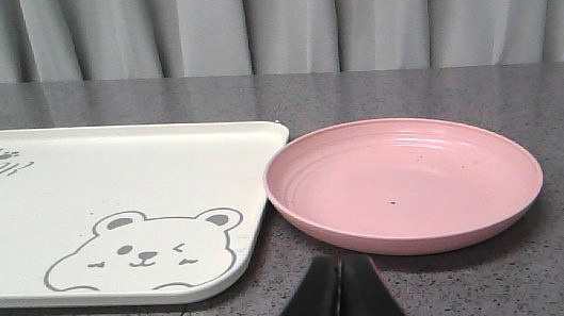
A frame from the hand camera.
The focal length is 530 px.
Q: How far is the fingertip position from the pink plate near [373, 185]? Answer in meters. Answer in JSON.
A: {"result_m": 0.287}
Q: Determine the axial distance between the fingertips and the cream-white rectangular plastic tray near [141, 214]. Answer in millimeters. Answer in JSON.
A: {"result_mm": 248}
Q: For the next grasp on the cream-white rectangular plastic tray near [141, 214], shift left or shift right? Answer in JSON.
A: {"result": "left"}
